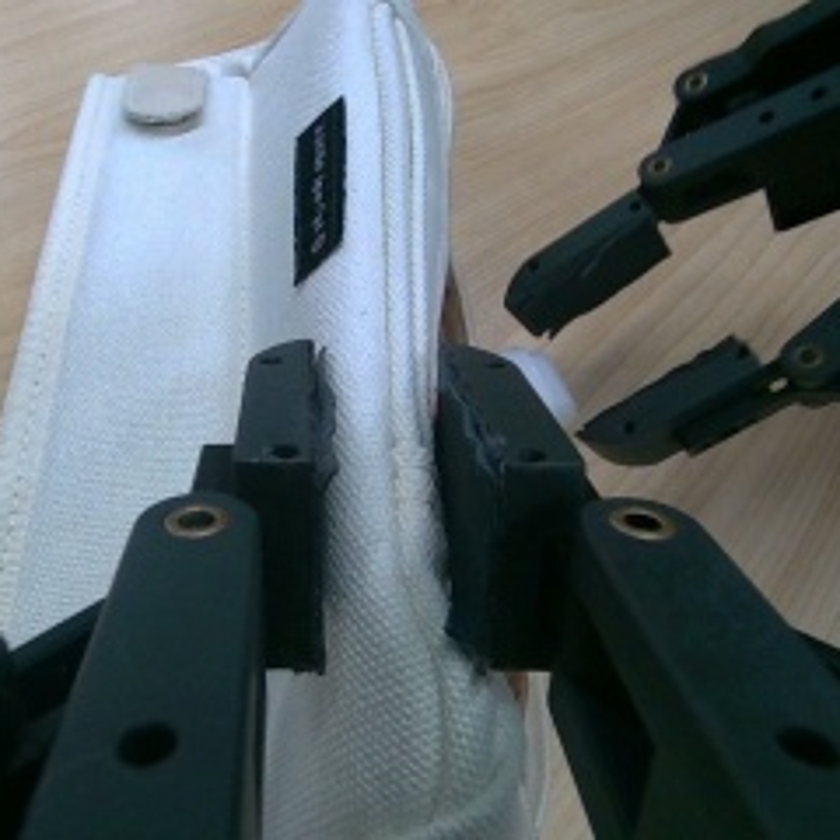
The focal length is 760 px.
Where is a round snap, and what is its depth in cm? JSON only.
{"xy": [162, 96], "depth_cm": 23.2}
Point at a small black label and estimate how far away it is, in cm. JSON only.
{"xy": [320, 190], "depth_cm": 15.4}
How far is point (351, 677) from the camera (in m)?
0.093
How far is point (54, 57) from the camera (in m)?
0.272
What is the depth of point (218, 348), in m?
0.191
